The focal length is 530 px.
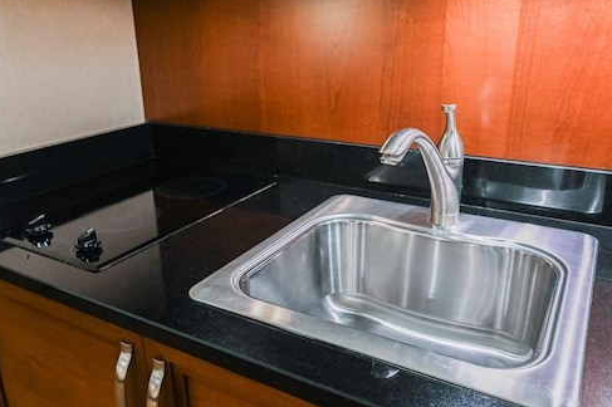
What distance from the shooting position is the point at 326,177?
1.26m

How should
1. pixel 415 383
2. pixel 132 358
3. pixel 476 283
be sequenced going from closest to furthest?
pixel 415 383, pixel 132 358, pixel 476 283

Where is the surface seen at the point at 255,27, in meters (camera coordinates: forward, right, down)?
(1.25, -0.12, -0.42)

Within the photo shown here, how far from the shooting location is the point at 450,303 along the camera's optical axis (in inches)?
39.5

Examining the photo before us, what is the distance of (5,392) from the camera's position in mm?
1104

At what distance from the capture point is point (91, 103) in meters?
1.36

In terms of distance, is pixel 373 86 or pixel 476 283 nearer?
pixel 476 283

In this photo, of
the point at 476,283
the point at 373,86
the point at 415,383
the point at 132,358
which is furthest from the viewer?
the point at 373,86

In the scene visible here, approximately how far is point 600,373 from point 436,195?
0.44 meters

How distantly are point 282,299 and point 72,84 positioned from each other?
0.81m

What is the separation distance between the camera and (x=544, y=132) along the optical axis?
100 centimetres

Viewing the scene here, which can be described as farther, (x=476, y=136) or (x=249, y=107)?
(x=249, y=107)

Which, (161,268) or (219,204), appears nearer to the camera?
(161,268)

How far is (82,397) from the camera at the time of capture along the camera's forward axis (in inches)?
36.8

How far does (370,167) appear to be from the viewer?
119cm

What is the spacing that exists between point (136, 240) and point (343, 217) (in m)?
0.41

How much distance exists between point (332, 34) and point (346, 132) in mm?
220

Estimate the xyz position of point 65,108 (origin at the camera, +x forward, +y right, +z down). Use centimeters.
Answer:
(131, -61, -24)

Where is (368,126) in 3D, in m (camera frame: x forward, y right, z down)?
(1.18, 0.14, -0.17)

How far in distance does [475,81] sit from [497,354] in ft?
1.69

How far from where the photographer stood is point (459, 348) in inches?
37.0

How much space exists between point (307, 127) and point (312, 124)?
0.05ft

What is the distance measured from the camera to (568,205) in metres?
1.01
